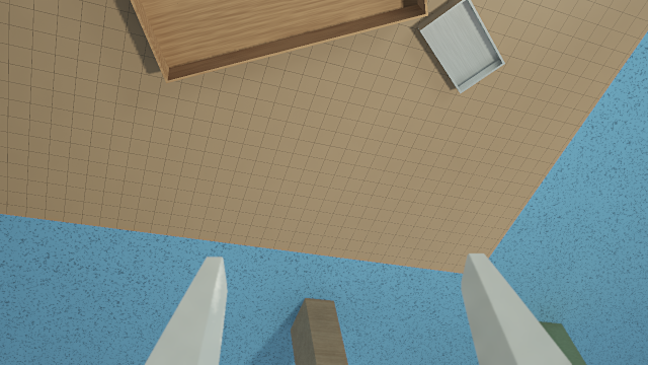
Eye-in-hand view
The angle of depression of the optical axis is 51°.
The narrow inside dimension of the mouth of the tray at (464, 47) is 4.2 cm.
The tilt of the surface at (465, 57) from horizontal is 0°.
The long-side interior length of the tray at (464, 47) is 7.2 cm.
